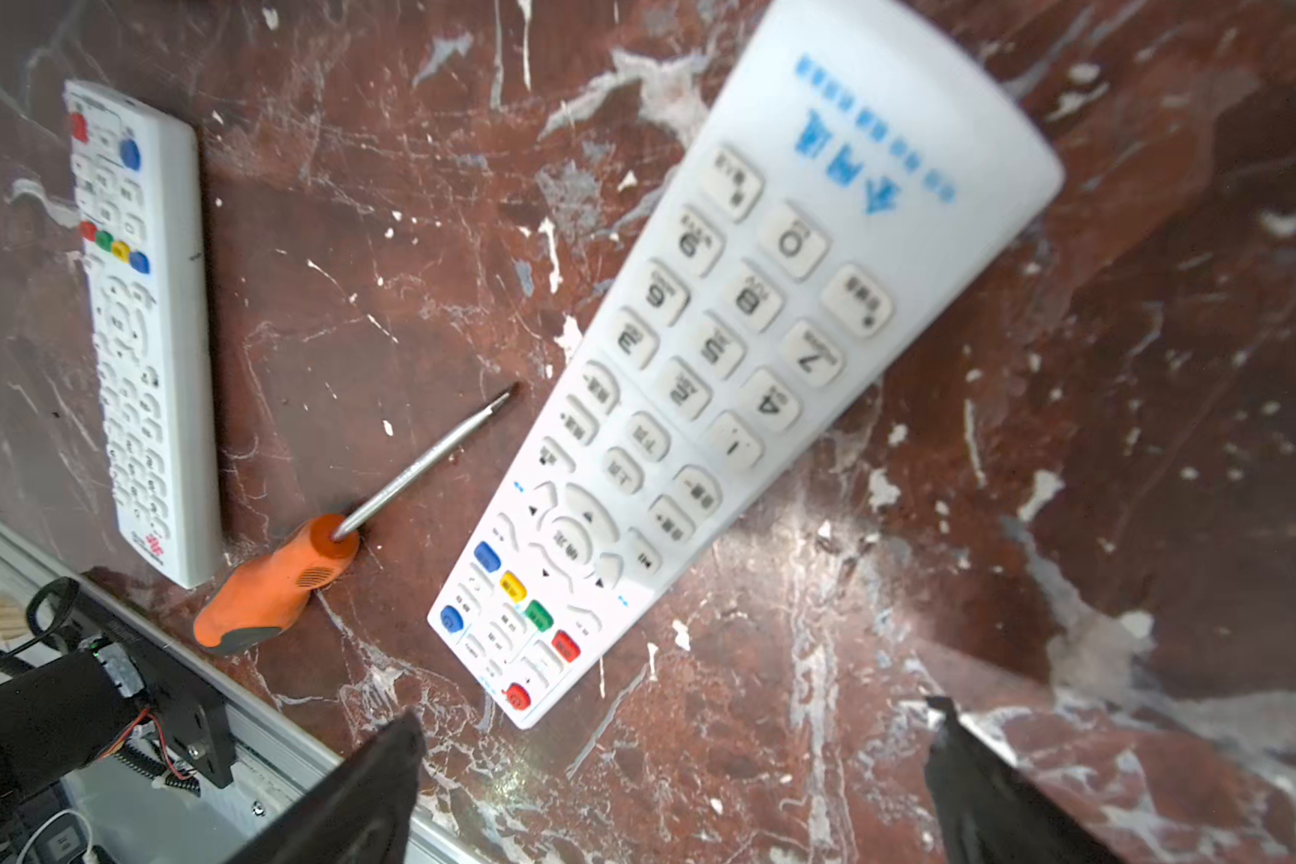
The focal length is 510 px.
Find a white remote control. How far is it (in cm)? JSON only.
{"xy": [868, 170], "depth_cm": 7.6}
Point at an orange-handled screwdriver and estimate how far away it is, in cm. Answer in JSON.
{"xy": [258, 604], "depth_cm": 19.5}
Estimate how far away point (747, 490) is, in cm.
10.1
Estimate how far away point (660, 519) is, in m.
0.110
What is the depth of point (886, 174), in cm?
7.5
